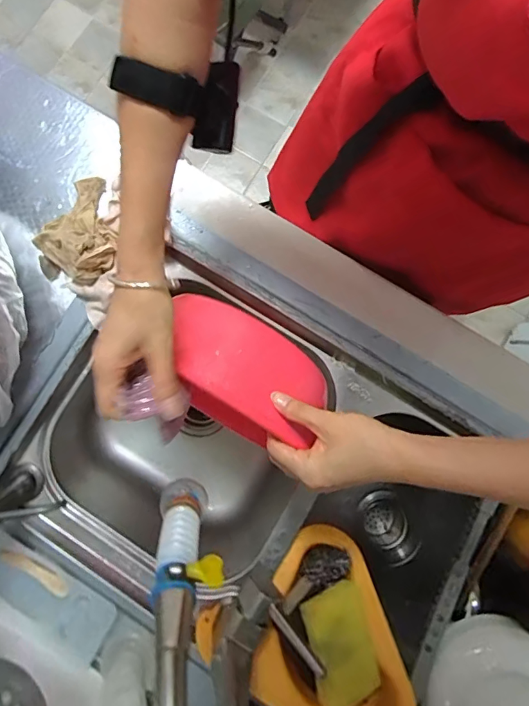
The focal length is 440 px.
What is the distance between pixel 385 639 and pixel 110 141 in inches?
29.51

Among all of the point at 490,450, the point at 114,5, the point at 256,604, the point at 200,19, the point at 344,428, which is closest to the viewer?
the point at 200,19

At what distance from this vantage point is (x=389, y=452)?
1.262 feet

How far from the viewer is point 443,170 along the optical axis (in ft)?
1.223

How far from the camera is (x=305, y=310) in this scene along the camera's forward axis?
23.86 inches

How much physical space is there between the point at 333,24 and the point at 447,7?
1632 mm

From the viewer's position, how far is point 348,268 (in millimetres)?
633

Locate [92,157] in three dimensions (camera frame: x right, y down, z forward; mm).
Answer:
(-249, -289, 578)

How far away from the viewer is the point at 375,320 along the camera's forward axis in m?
0.620

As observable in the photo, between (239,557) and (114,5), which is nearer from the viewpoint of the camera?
(239,557)

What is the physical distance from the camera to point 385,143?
397 mm

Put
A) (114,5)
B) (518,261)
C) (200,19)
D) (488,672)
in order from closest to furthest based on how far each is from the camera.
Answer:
(200,19), (518,261), (488,672), (114,5)

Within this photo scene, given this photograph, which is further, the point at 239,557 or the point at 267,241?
the point at 239,557

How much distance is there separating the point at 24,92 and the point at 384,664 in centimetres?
90.4

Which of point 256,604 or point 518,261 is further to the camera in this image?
point 256,604

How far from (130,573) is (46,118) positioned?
63.1 centimetres

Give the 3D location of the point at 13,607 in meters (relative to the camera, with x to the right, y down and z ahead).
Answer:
(-0.298, 0.279, 0.587)

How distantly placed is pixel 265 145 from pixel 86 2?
90.4cm

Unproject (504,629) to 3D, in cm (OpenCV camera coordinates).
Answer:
(29.1, 31.6, 67.4)

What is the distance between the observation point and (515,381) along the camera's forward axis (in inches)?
24.89

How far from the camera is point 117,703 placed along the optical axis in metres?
0.564

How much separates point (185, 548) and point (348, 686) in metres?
0.387

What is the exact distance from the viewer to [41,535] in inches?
24.19
